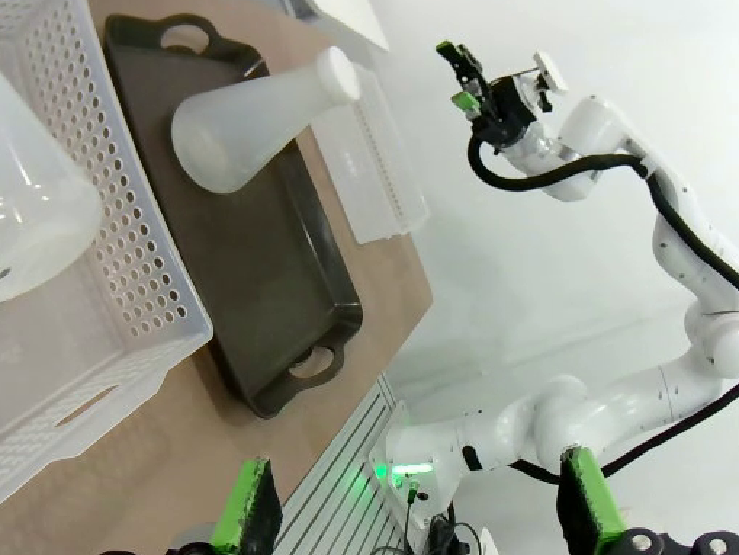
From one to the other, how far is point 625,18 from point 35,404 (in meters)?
1.663

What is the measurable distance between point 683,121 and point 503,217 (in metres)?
0.674

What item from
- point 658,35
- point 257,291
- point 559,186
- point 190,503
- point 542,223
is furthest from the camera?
point 542,223

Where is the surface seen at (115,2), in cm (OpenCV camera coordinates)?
(-26.0, -28.1, 44.2)

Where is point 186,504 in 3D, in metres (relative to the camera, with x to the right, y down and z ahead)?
(-0.139, 0.167, 0.351)

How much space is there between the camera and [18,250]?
0.225 metres

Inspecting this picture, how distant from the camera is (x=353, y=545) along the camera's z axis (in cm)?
79.2

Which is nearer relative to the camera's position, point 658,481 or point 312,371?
point 312,371

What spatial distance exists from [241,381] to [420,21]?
55.74 inches

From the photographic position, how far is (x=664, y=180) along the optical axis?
686 millimetres

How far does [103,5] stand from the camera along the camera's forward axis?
1.396ft

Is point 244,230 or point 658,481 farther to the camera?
point 658,481

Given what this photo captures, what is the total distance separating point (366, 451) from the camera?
0.942 m

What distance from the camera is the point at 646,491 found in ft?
5.747

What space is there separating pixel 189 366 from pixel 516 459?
29.06 inches

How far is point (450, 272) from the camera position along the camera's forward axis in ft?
5.965

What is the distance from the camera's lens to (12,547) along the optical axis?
0.220 meters

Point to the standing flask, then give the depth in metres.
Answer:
(248, 127), 0.444 metres
